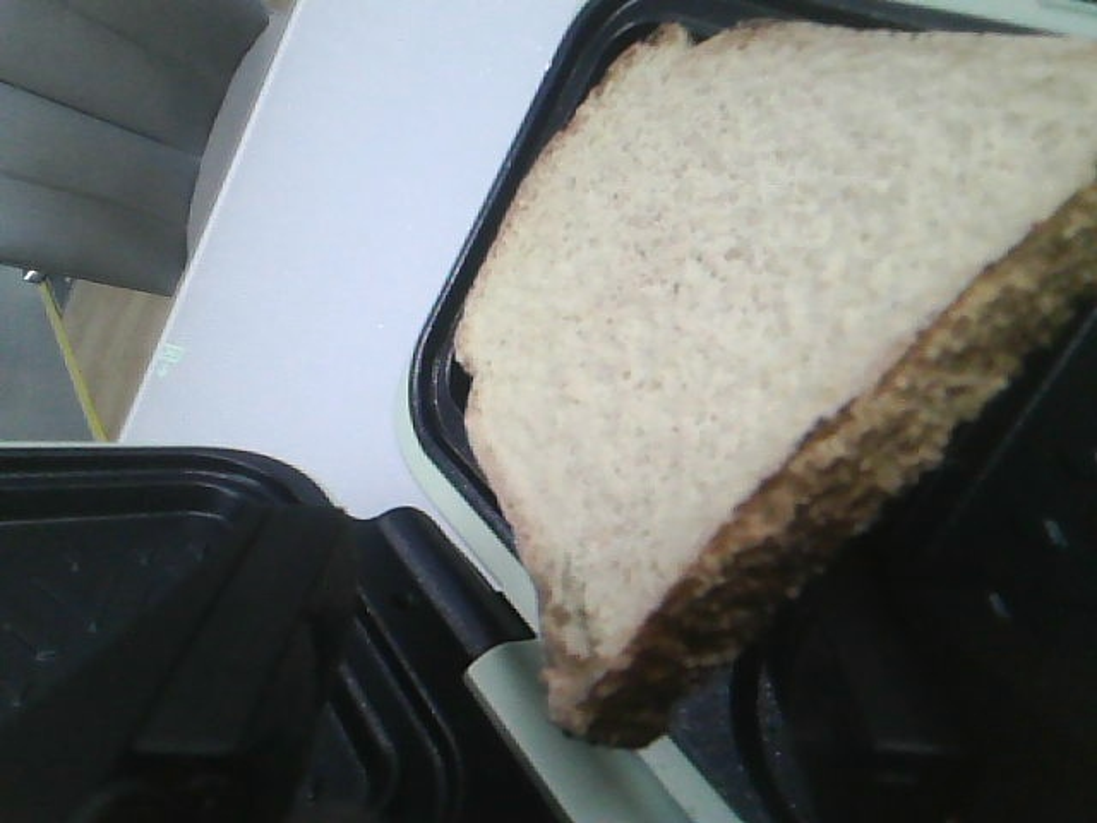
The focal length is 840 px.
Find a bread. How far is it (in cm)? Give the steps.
Location: (797, 239)
Opposite edges: (516, 538), (988, 35)
Apparent size = √((988 − 516)² + (538 − 35)²) = 690 px
Actual size ≈ 11.3 cm
Distance from the camera = focal length × actual size / apparent size = 840 × 11.3 / 690 = 13.8 cm
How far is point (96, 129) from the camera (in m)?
1.201
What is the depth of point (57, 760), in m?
0.066
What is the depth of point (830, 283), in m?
0.118
